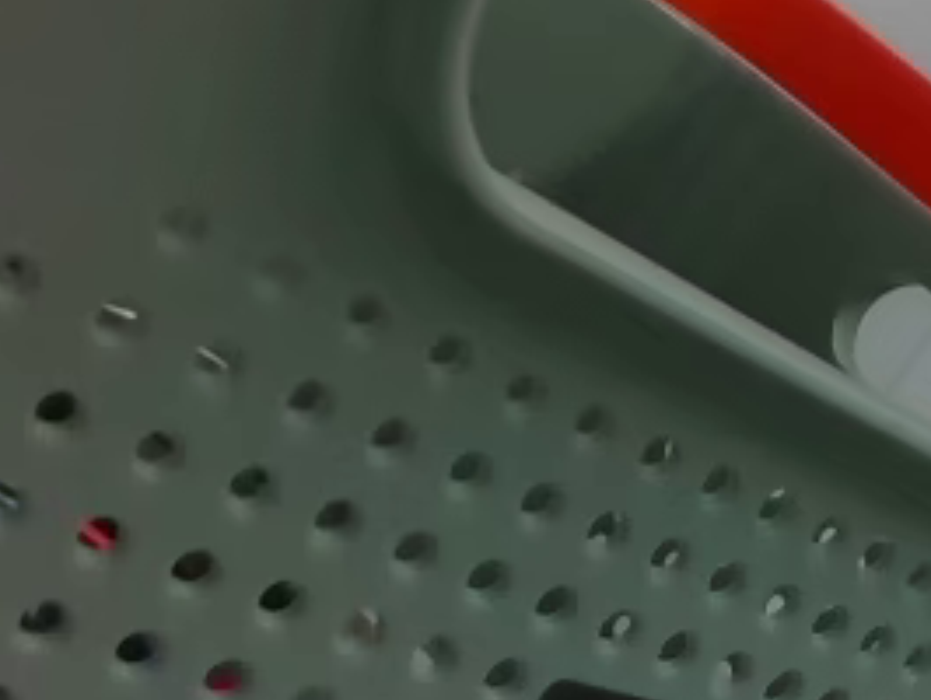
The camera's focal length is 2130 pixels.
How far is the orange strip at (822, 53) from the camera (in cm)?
49.3
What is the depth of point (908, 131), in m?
0.49
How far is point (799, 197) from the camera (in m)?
0.50
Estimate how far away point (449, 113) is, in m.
0.18
